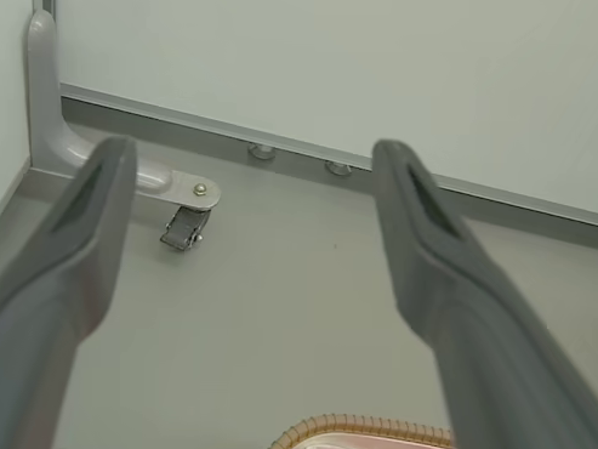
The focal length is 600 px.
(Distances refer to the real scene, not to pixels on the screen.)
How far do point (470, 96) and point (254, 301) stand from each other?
0.33 m

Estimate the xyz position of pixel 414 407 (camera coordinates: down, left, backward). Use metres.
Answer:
(0.179, -0.114, -0.640)

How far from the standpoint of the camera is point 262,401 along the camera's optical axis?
1.967 feet

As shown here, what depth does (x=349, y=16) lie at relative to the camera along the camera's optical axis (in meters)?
0.60

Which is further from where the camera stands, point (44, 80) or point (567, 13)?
point (567, 13)

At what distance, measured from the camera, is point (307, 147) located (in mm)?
740

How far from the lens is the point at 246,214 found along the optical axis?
0.74 m

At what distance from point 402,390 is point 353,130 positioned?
11.47 inches

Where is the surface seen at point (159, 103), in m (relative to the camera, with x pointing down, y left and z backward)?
(-0.147, 0.168, -0.699)

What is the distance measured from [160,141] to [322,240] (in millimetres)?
249

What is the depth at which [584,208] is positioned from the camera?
2.623 feet

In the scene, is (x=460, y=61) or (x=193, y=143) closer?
(x=460, y=61)

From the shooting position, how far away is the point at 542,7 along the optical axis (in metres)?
0.59

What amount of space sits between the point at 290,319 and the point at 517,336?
0.60 meters

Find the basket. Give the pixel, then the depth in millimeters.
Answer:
(309,437), 436 millimeters

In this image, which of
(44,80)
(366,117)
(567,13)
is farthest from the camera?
(366,117)

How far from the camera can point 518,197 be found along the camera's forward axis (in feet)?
2.59

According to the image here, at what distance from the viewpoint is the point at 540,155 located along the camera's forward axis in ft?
2.42
